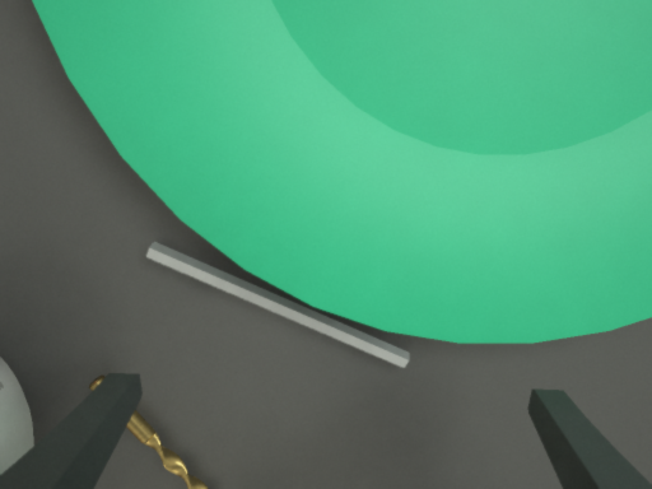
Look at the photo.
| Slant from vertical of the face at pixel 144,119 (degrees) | 82 degrees |
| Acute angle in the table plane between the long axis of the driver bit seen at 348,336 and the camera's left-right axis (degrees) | 26 degrees |
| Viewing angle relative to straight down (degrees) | 15 degrees |
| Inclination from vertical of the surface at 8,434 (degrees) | 9 degrees |
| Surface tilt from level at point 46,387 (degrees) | 0 degrees |
